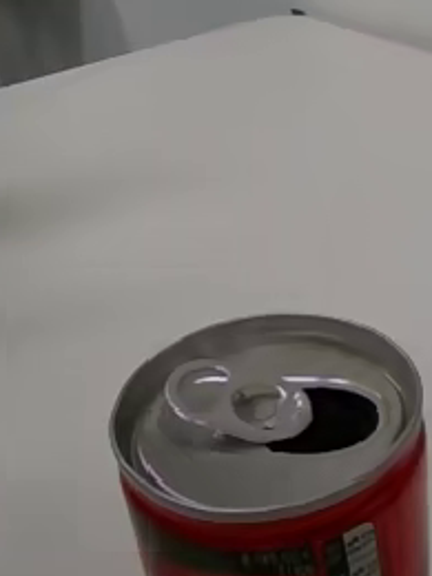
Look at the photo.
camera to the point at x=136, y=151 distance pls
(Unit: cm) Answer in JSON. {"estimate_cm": 56.8}
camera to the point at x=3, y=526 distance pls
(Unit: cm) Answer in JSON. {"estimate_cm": 28.2}
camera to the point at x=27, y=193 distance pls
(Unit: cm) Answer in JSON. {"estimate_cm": 53.4}
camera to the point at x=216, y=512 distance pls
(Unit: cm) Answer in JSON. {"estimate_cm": 12.8}
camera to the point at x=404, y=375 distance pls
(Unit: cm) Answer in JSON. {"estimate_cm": 14.8}
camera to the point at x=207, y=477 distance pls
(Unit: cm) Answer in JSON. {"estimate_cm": 13.4}
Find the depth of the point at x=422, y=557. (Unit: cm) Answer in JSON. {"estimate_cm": 14.8}
